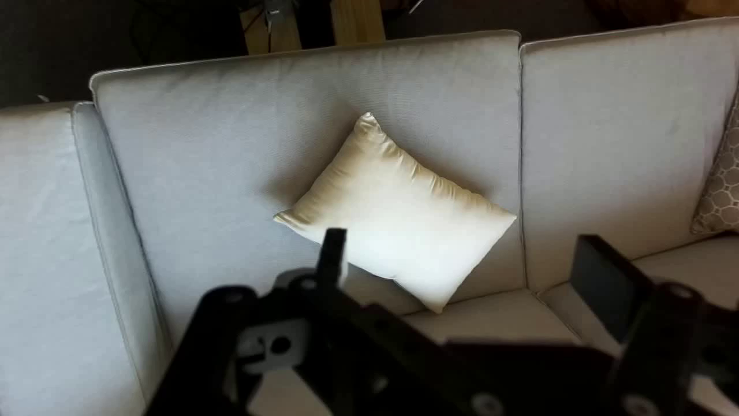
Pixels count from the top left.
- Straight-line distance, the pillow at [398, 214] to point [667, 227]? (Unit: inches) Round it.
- Approximately 33 inches.
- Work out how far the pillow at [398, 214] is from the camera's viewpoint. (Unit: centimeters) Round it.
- Roughly 81 centimeters from the viewpoint.
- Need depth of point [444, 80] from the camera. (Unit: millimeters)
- Close to 918 millimeters.
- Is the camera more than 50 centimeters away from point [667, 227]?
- Yep
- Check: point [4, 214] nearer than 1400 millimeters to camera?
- Yep
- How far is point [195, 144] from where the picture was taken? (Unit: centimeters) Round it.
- Approximately 82 centimeters.
